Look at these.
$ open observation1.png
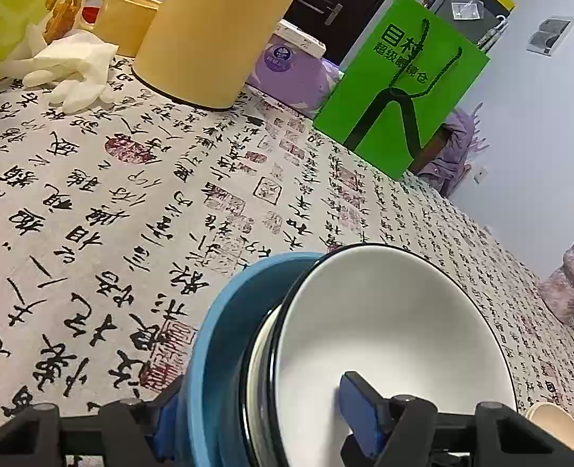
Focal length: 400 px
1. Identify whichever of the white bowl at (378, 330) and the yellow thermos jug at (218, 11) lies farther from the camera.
the yellow thermos jug
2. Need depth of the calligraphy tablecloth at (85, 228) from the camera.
224mm
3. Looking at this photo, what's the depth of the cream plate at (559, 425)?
302mm
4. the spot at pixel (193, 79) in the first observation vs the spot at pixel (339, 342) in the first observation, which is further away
the spot at pixel (193, 79) in the first observation
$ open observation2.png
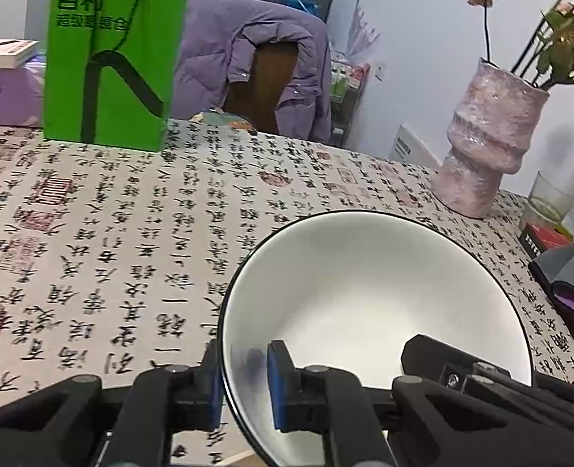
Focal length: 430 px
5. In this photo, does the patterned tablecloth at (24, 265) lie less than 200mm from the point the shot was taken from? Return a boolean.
false
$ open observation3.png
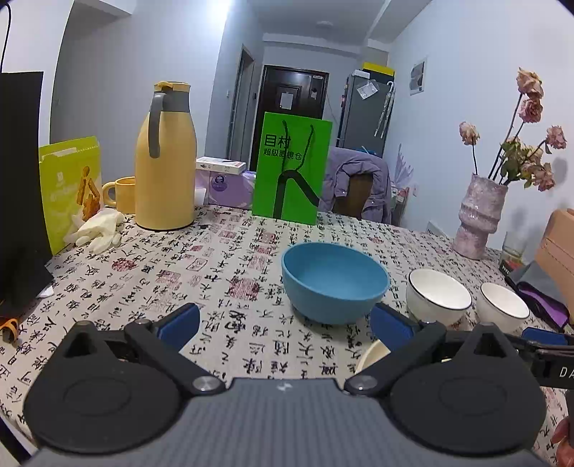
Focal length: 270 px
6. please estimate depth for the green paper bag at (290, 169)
676mm
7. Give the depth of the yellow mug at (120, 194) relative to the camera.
588mm
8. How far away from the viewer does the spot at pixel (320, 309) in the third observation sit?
312mm
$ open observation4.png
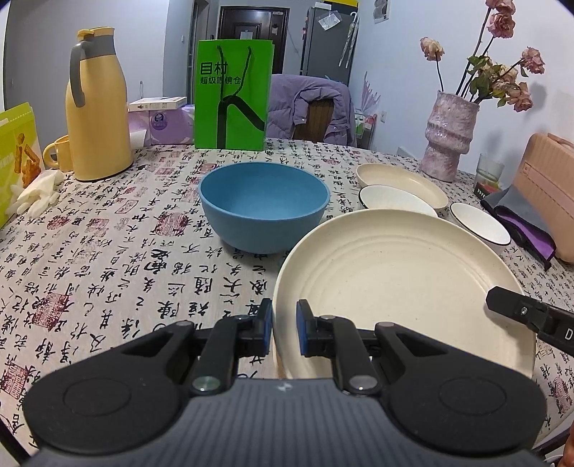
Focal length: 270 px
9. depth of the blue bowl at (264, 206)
362mm
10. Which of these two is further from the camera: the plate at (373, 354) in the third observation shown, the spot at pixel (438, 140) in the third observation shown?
the spot at pixel (438, 140) in the third observation shown
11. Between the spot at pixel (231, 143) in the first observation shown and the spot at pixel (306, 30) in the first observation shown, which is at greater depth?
the spot at pixel (306, 30) in the first observation shown
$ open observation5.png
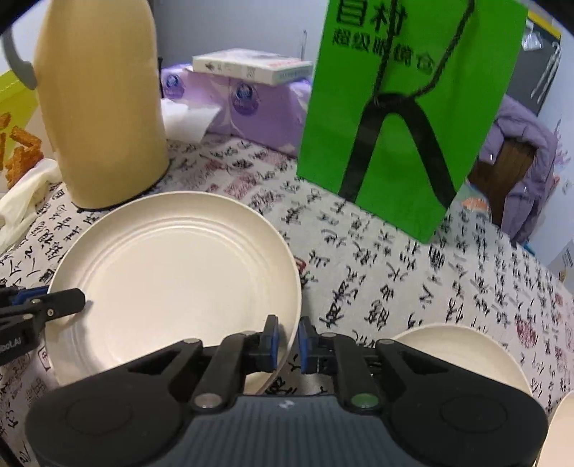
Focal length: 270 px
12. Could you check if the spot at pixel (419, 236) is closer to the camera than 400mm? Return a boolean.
true
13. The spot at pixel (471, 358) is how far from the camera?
172mm
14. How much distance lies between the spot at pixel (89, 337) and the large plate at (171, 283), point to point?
77mm
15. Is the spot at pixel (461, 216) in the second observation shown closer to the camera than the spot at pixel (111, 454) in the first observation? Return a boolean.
false
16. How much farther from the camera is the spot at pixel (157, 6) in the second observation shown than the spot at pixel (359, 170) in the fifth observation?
204mm
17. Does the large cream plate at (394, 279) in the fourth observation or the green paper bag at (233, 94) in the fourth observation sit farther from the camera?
the green paper bag
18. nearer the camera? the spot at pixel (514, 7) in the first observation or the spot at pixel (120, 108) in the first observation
the spot at pixel (120, 108) in the first observation
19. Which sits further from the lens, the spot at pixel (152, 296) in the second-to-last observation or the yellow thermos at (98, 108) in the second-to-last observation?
the yellow thermos at (98, 108) in the second-to-last observation
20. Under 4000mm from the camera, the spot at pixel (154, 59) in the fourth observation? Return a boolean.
true
